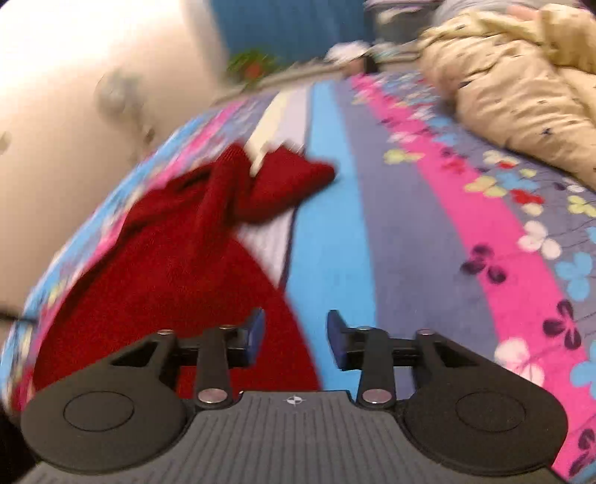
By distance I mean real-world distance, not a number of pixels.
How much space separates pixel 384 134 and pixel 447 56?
283 mm

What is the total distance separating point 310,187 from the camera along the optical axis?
47.1 cm

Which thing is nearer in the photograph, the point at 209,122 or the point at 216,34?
the point at 209,122

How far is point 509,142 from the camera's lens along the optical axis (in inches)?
16.87

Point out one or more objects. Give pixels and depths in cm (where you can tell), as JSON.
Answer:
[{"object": "wall", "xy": [75, 93]}, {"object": "blanket", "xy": [428, 242], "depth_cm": 32.8}, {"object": "beige quilt", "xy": [522, 86]}]

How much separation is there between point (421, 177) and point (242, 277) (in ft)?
1.15

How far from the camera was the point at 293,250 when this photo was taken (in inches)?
15.02

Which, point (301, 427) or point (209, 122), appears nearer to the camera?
point (301, 427)

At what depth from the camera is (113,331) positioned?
342 millimetres

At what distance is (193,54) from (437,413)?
2342mm

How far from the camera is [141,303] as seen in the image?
0.37m

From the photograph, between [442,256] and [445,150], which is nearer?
[442,256]

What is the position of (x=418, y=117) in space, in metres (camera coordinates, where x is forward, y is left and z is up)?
(0.698, -0.364, 0.389)

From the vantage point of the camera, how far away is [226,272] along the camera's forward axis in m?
0.37

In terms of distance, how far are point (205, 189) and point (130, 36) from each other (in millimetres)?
2165

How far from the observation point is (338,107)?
0.92 metres

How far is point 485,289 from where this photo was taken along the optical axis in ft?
0.82

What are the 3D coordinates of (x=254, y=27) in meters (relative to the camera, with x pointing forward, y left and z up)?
(1.964, 0.373, 2.061)
